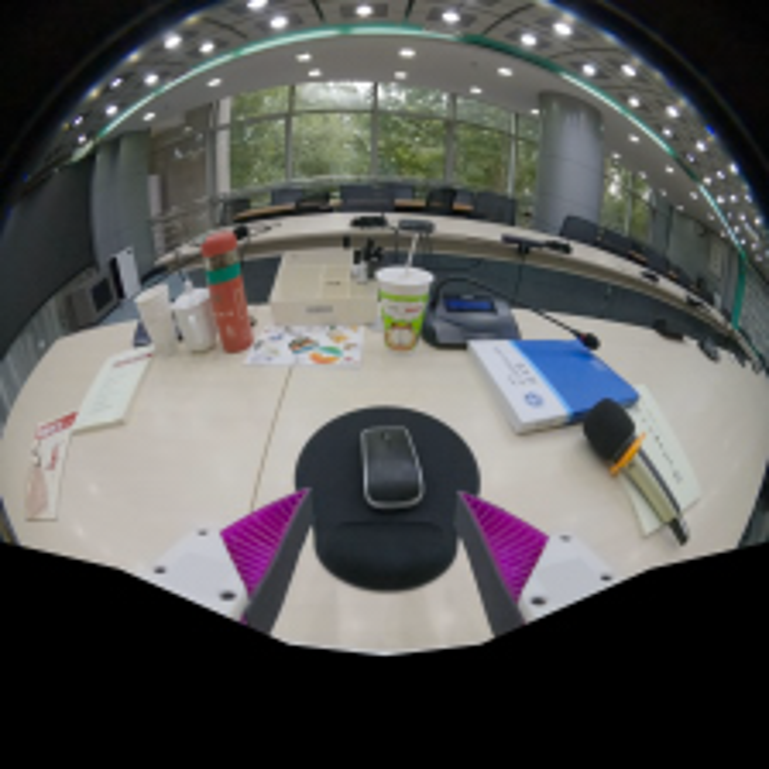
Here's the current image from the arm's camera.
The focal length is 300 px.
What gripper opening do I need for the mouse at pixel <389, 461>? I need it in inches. 2.1 in
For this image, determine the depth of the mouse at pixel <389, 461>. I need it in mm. 312 mm
